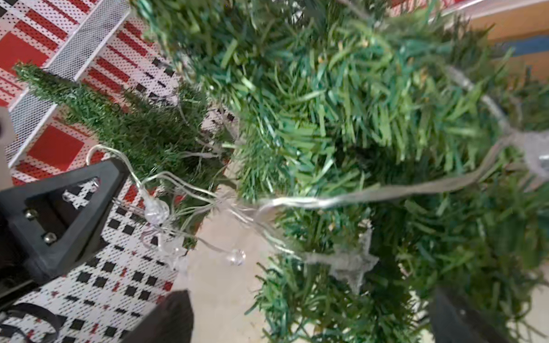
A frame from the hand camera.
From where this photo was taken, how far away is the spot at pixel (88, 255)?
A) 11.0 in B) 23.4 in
A)

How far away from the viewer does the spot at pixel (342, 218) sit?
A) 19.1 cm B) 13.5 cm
B)

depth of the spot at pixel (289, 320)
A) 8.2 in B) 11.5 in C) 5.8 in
C)

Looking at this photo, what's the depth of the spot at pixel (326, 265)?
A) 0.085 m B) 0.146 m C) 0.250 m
B)

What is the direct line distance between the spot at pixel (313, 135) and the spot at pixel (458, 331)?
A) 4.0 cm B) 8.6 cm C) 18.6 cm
B)

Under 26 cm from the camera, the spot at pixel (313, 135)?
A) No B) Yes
B)

